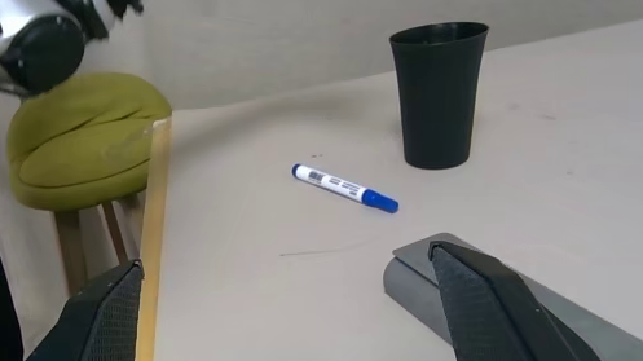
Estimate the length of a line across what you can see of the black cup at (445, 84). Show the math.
Real size ≈ 13.2 cm
Endpoints: (437, 25), (456, 164)
Apparent size = sqrt((456 - 437)^2 + (164 - 25)^2) = 140 px
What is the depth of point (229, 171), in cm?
56.9
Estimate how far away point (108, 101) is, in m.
1.065
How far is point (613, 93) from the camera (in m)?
0.563
